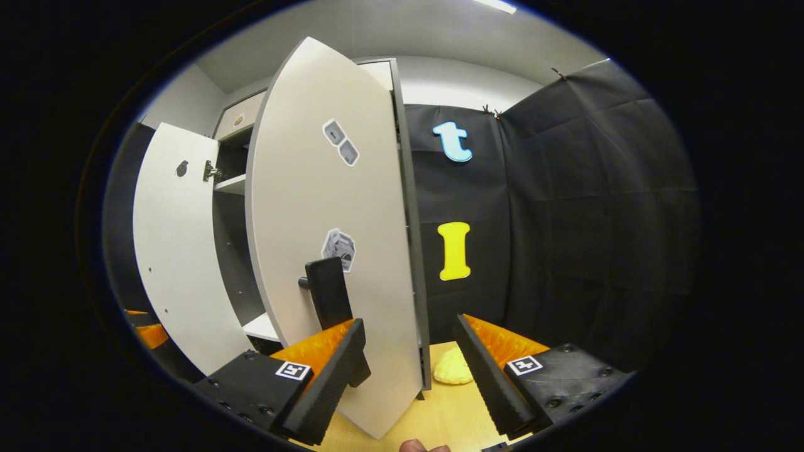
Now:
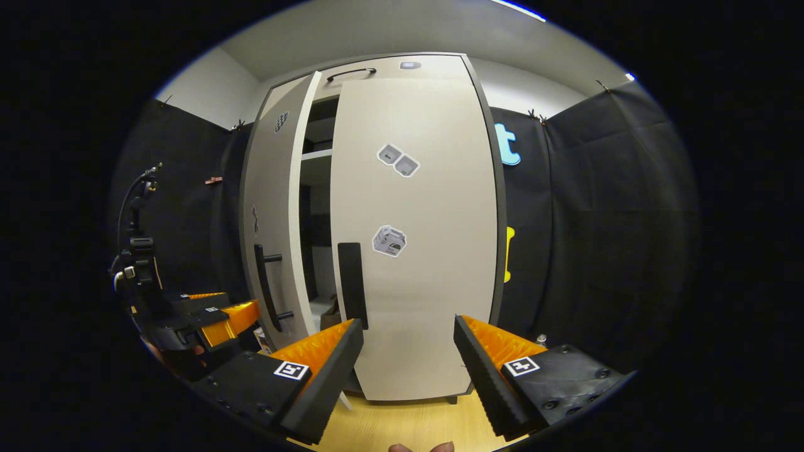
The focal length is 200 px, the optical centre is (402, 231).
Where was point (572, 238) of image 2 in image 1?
[531, 229]
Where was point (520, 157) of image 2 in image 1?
[471, 153]
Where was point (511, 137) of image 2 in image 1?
[462, 134]
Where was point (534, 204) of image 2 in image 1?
[489, 198]
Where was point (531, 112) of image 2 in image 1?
[486, 107]
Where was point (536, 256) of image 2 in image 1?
[496, 250]
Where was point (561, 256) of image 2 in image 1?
[522, 248]
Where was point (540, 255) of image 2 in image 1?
[500, 249]
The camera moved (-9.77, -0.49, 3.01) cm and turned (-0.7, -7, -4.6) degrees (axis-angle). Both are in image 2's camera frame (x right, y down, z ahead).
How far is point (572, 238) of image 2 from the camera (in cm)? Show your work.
Same point in image 1: (531, 229)
Lens distortion: too large to triangulate
Depth by eye ≈ 68.9 cm
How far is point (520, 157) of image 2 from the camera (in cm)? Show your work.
Same point in image 1: (471, 153)
Lens distortion: too large to triangulate
Depth by eye ≈ 82.7 cm
